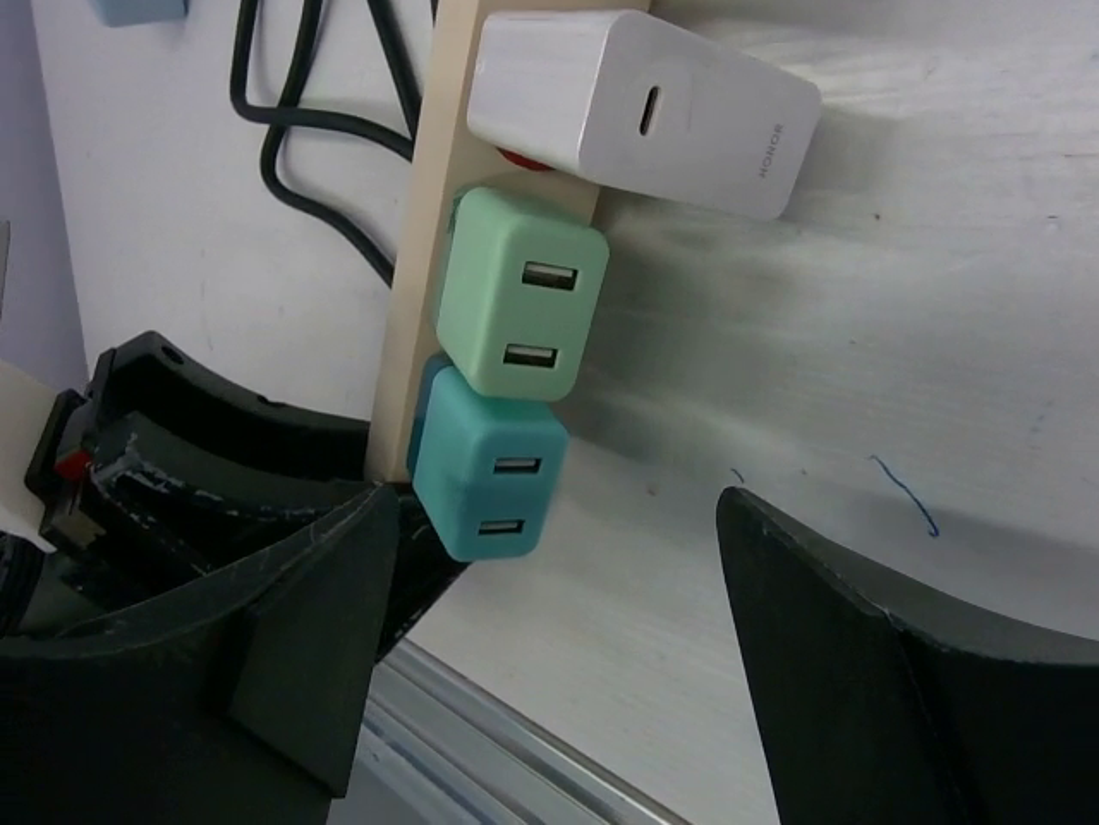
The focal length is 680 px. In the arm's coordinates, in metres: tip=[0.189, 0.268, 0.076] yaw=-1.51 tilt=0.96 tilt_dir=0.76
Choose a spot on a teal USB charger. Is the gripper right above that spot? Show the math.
Teal USB charger: pixel (524, 265)
Spot straight below the gripper: (710, 452)
Offset right in the image ≈ -0.006 m
Offset up in the image ≈ 0.051 m
Image right, in the arm's axes = (cos(yaw), sin(yaw)) = (cos(-1.51), sin(-1.51)) = (0.061, -0.998)
Image up, in the arm's axes = (-sin(yaw), cos(yaw)) = (0.998, 0.061)
Move = offset right * image right + offset up * image up = -0.006 * (0.061, -0.998) + 0.051 * (0.998, 0.061) = (0.051, 0.009) m
New position = tip + move = (0.189, 0.268) + (0.051, 0.009) = (0.240, 0.277) m
Length of the move = sqrt(0.051^2 + 0.009^2) = 0.052 m
Lined up (within 0.02 m)? 0.052 >= 0.02, so no
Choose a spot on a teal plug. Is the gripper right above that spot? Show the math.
Teal plug: pixel (490, 459)
Spot straight below the gripper: (710, 452)
Offset right in the image ≈ -0.016 m
Offset up in the image ≈ 0.009 m
Image right, in the arm's axes = (cos(yaw), sin(yaw)) = (cos(-1.51), sin(-1.51)) = (0.061, -0.998)
Image up, in the arm's axes = (-sin(yaw), cos(yaw)) = (0.998, 0.061)
Move = offset right * image right + offset up * image up = -0.016 * (0.061, -0.998) + 0.009 * (0.998, 0.061) = (0.008, 0.017) m
New position = tip + move = (0.189, 0.268) + (0.008, 0.017) = (0.197, 0.285) m
Length of the move = sqrt(0.008^2 + 0.017^2) = 0.019 m
Lined up (within 0.02 m)? 0.019 < 0.02, so yes
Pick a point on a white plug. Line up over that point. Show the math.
White plug: pixel (620, 98)
Spot straight below the gripper: (710, 452)
Offset right in the image ≈ 0.021 m (measured in the arm's xy plane; from this camera angle, the point appears left of the landing spot)
Offset up in the image ≈ 0.079 m
Image right, in the arm's axes = (cos(yaw), sin(yaw)) = (cos(-1.51), sin(-1.51)) = (0.061, -0.998)
Image up, in the arm's axes = (-sin(yaw), cos(yaw)) = (0.998, 0.061)
Move = offset right * image right + offset up * image up = 0.021 * (0.061, -0.998) + 0.079 * (0.998, 0.061) = (0.080, -0.016) m
New position = tip + move = (0.189, 0.268) + (0.080, -0.016) = (0.269, 0.252) m
Length of the move = sqrt(0.080^2 + (-0.016)^2) = 0.082 m
Lined up to begin with (within 0.02 m)? 0.082 >= 0.02, so no
